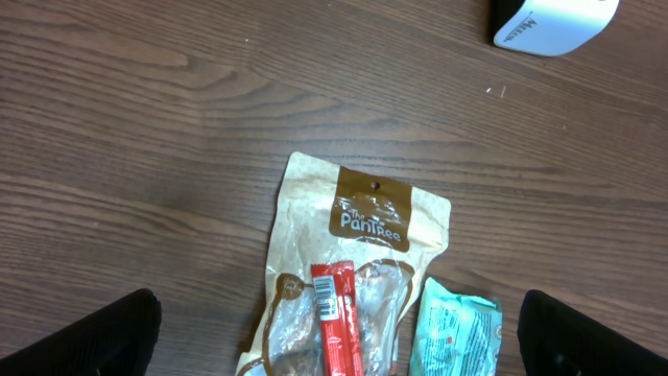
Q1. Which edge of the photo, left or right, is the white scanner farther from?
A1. left

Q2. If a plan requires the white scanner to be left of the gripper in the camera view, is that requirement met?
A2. no

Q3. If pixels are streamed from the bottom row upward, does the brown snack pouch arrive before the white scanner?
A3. yes

